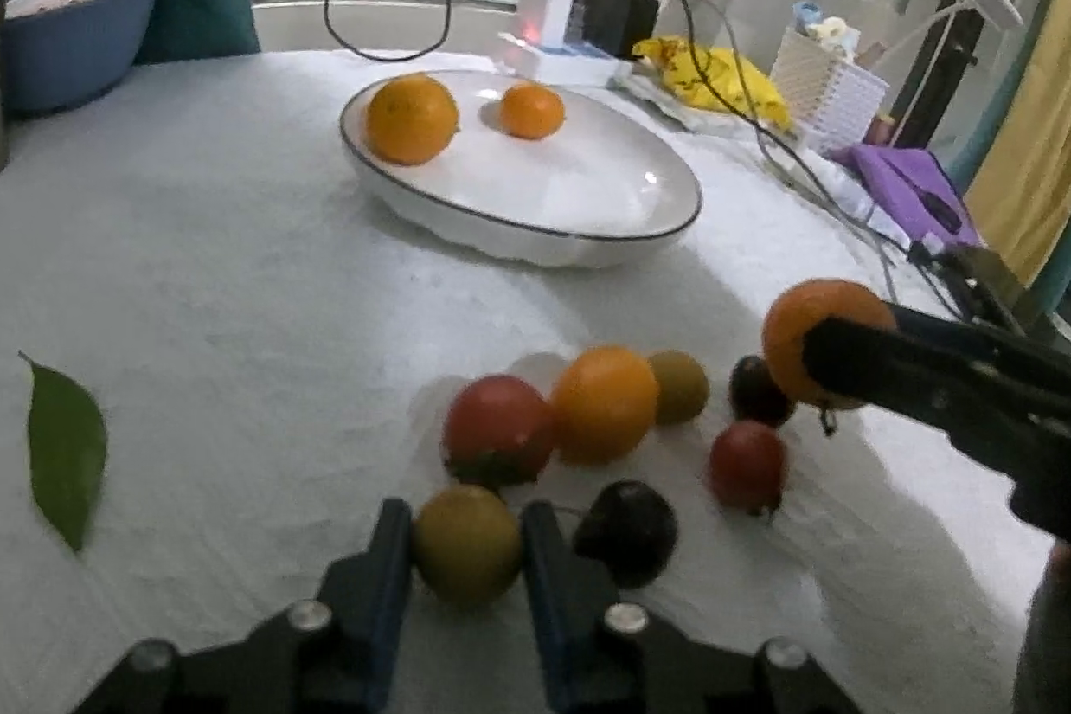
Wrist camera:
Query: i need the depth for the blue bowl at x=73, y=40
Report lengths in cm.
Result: 20.5 cm, roughly.
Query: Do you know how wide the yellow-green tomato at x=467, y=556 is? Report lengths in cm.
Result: Around 2.5 cm across.
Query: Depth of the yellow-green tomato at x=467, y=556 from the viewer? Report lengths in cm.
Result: 10.5 cm.
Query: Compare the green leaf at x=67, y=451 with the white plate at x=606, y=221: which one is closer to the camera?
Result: I'd say the green leaf.
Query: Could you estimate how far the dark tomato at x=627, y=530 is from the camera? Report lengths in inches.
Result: About 4.7 in.
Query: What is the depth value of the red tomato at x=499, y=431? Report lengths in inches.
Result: 5.1 in, roughly.
